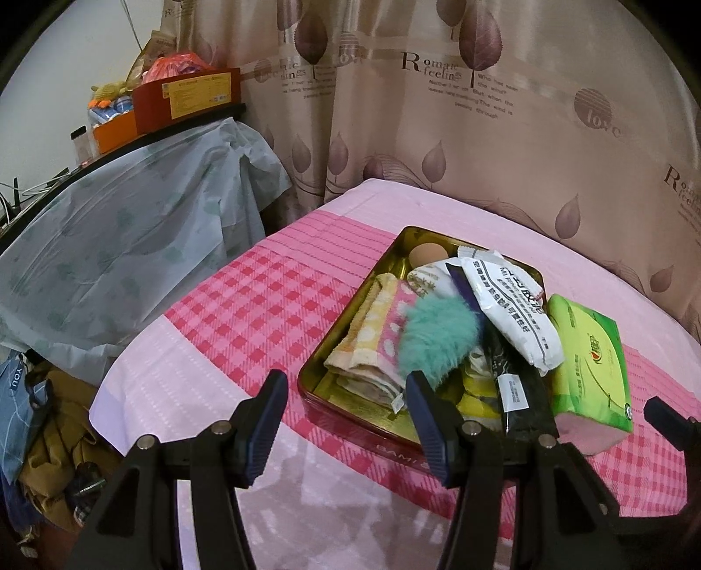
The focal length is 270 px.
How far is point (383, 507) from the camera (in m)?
0.141
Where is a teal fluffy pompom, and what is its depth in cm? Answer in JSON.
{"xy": [441, 329], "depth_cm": 17.5}
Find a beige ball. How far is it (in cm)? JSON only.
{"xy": [424, 254], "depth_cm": 29.2}
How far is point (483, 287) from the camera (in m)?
0.184
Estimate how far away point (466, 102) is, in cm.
35.0
